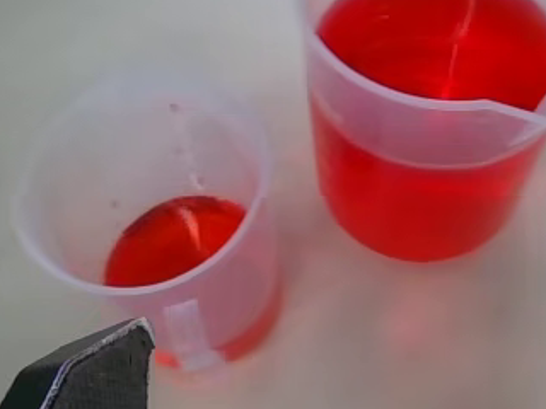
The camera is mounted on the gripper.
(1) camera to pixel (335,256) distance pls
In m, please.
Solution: It's about 0.27 meters away.
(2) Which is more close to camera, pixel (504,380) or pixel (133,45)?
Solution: Closer: pixel (504,380)
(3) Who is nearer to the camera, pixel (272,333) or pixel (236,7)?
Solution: That's pixel (272,333).
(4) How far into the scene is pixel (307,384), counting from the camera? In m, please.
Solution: That's 0.25 meters.
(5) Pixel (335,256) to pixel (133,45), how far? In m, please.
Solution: It comes to 0.15 meters.
